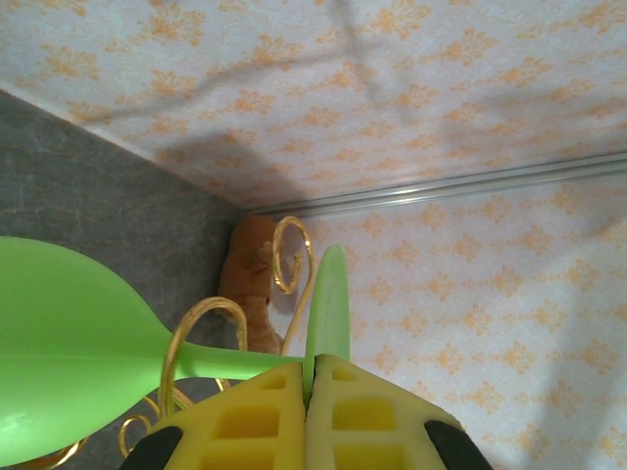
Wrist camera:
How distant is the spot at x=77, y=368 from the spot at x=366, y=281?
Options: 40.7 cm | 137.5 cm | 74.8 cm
74.8 cm
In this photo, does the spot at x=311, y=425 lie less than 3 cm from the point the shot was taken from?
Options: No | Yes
No
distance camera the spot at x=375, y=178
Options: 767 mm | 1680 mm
767 mm
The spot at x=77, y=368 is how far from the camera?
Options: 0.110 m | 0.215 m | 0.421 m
0.110 m
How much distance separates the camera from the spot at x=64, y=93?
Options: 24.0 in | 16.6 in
16.6 in
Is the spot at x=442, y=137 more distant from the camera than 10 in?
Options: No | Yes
Yes
